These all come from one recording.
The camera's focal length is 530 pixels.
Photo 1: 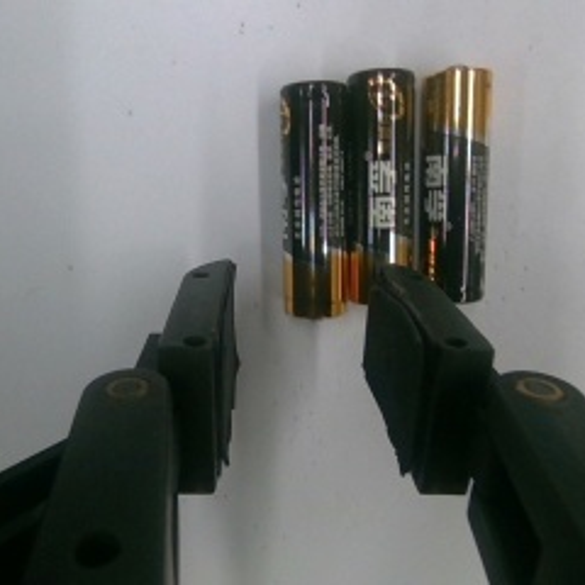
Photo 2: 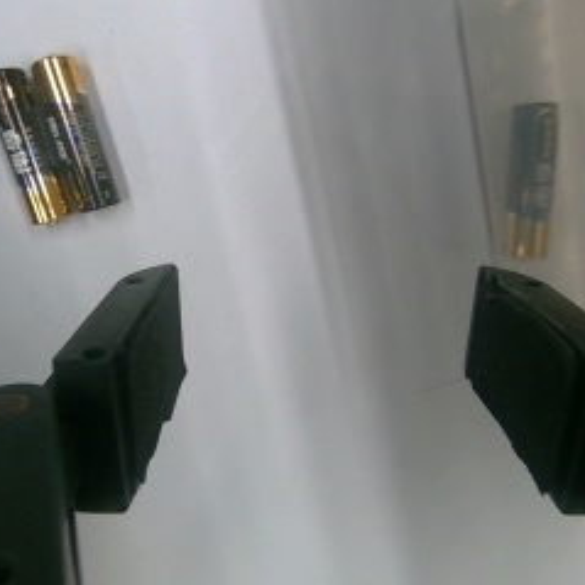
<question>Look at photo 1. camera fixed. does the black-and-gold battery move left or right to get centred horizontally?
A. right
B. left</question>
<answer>B.</answer>
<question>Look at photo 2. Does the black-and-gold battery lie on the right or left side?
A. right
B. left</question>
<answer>B.</answer>
